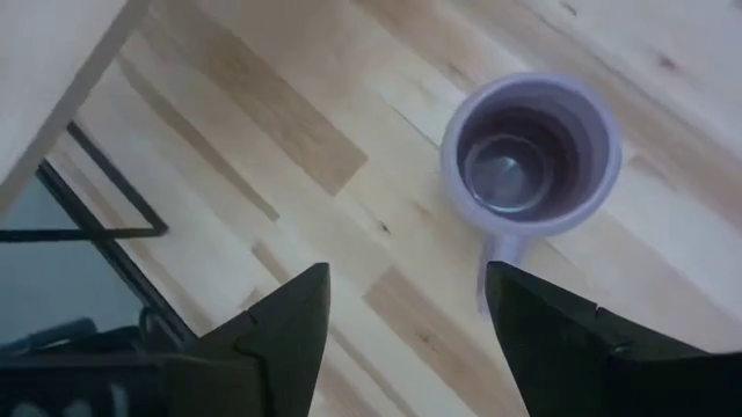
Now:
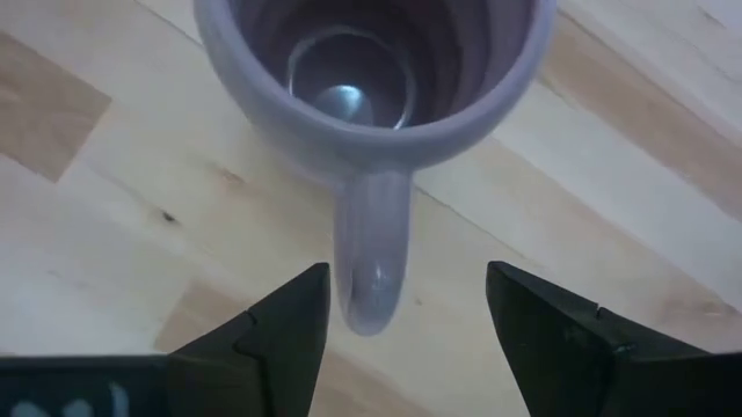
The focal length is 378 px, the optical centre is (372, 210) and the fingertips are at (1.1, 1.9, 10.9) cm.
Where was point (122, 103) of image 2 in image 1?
[373, 161]
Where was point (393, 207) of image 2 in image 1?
[511, 254]
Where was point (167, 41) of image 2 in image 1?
[404, 130]
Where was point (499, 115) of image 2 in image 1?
[588, 214]
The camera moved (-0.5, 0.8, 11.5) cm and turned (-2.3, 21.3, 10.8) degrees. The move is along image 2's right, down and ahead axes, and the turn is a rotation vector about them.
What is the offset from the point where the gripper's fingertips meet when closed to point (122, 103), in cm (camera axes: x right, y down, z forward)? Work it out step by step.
Match in image 1: (373, 161)
Lens distortion: small
Without the rotation = (373, 161) rotated by (2.3, -21.3, -10.8) degrees = (214, 156)
Disparity in x = 214 − 122 = 92 px
Pixels from centre = 214 − 372 = -158 px
Depth = (focal length × move right − pixels from centre × move ahead) ÷ disparity = (378 × (-0.5) − (-158) × 11.5) ÷ 92 = (-189 − (-1817)) ÷ 92 = 1628 ÷ 92 = 17.7 cm
Right of the camera ≈ -11.9 cm
Down from the camera ≈ -5.0 cm
From the fingertips = (right, down, depth) − fingertips = (-11.9, -5.0, 17.7) − (1.1, 1.9, 10.9) = (-13.0, -6.9, 6.8) cm
Would closing now pinch that exact spot? no
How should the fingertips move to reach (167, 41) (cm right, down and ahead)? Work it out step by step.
Match in image 1: (404, 130)
Lens distortion: small
Without the rotation = (404, 130) rotated by (2.3, -21.3, -10.8) degrees = (242, 119)
Disparity in y = 119 − 41 = 78 px
Pixels from centre = 119 − 210 = -91 px
Depth = (focal length × move down − pixels from centre × move ahead) ÷ disparity = (378 × 0.8 − (-91) × 11.5) ÷ 78 = (302.4 − (-1046.5)) ÷ 78 = 1348.9 ÷ 78 = 17.3 cm
Right of the camera = (x − centre x) × depth ÷ focal length = (167 − 372) × 17.3 ÷ 378 = -9.4 cm
Down from the camera = (y − centre y) × depth ÷ focal length = (41 − 210) × 17.3 ÷ 378 = -7.7 cm
From the fingertips = (right, down, depth) − fingertips = (-9.4, -7.7, 17.3) − (1.1, 1.9, 10.9) = (-10.5, -9.6, 6.4) cm
Would closing now pinch that exact spot? no
